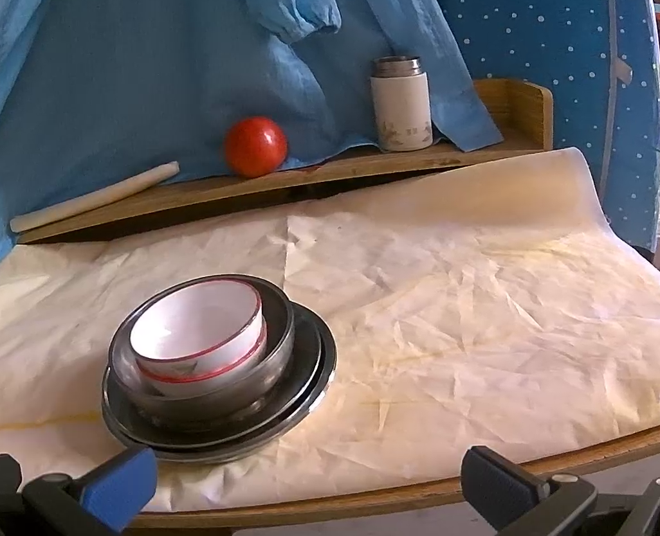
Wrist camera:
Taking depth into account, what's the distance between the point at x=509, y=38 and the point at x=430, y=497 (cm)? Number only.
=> 57.7
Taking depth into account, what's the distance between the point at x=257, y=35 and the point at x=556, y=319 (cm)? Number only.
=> 44.5
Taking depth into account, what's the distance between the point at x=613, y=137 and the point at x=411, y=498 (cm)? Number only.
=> 58.8
